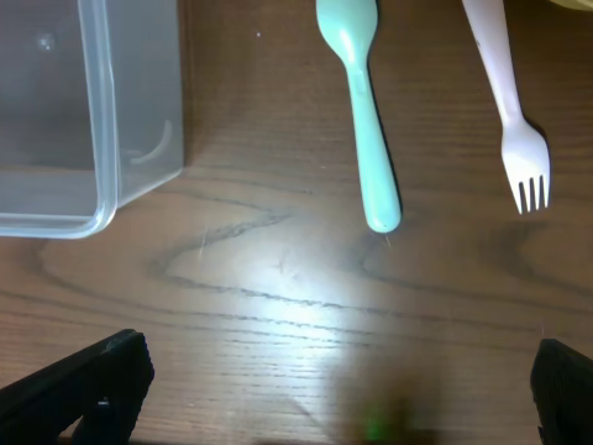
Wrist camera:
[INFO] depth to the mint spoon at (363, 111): 24.0 cm
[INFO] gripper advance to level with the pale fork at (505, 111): 16.6 cm
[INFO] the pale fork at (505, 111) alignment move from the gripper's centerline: right 9.8 cm / up 3.2 cm
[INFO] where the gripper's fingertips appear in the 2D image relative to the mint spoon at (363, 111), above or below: below
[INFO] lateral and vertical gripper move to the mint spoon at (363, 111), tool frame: right 1.6 cm / up 3.1 cm
